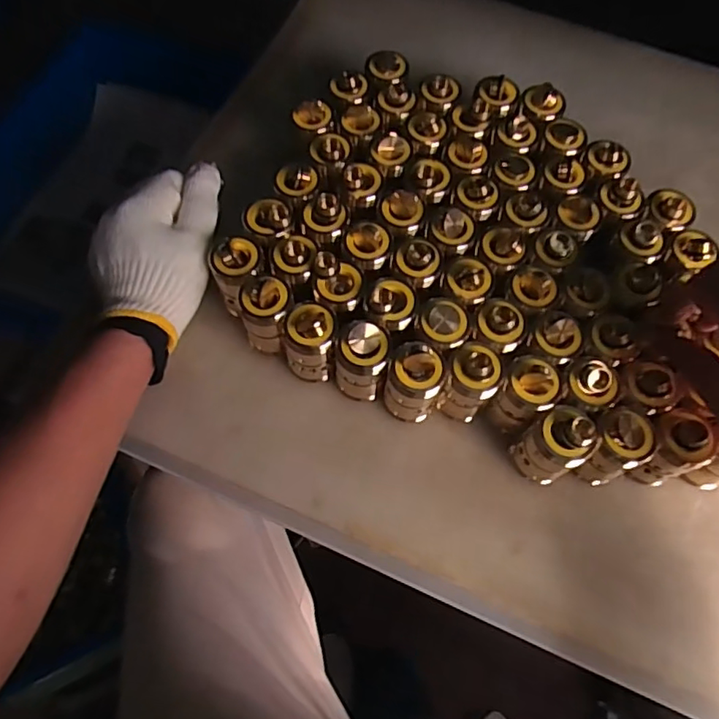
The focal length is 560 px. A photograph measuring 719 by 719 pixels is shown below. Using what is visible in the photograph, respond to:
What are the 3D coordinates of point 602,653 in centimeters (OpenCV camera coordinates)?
(15.8, 19.1, 36.6)

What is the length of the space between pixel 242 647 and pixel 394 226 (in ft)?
1.28

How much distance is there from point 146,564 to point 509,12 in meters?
0.68

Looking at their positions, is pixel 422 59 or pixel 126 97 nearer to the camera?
pixel 422 59

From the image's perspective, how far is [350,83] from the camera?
47.0 cm

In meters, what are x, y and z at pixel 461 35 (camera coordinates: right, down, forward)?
(0.107, -0.340, 0.593)

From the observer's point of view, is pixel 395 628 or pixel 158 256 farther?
pixel 395 628

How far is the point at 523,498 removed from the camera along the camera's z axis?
0.40 m

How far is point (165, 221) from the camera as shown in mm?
407

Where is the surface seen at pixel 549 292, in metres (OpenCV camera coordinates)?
(0.136, -0.048, 0.402)

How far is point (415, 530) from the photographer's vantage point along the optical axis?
39.5 cm

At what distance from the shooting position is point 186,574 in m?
0.52

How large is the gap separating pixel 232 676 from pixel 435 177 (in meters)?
0.45

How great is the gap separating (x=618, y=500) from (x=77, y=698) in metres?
0.88

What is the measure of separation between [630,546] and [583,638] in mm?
69

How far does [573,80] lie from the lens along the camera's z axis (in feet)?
1.85

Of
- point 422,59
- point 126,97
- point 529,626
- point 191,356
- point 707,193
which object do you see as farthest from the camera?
point 126,97

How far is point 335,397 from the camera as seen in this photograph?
432mm

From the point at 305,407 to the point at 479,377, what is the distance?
13.4 centimetres

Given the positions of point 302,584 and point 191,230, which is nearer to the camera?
point 191,230

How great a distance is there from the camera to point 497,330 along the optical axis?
389mm

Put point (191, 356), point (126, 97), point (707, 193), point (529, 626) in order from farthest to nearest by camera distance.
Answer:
point (126, 97) > point (707, 193) > point (191, 356) > point (529, 626)

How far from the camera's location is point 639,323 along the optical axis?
40.4 centimetres
